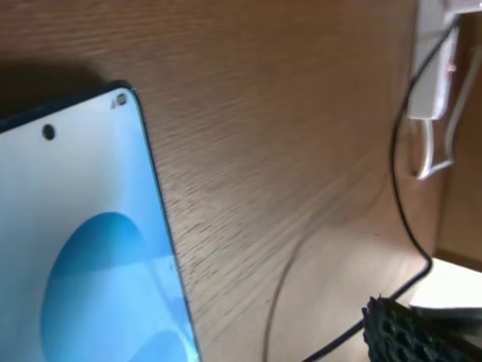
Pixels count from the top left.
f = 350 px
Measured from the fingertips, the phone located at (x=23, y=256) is five centimetres away.
